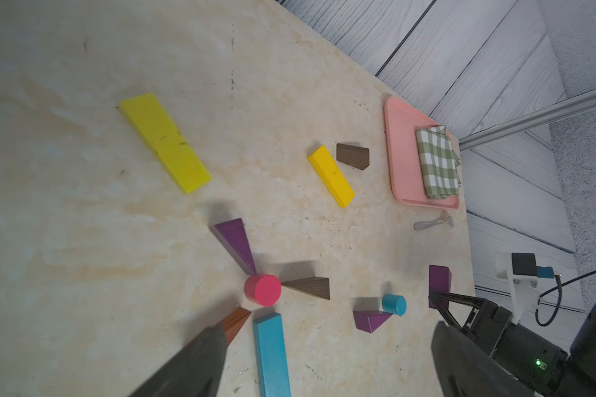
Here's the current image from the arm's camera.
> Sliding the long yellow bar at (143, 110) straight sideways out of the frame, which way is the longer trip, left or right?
Right
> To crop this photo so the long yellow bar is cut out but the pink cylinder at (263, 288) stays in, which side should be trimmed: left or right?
Left
